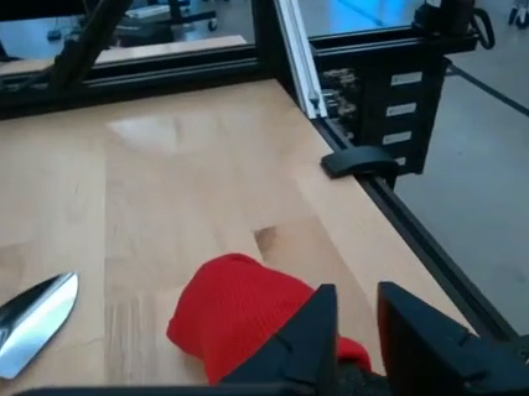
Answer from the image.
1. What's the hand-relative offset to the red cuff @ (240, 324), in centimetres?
left by 3.8, down by 3.1 and forward by 3.3
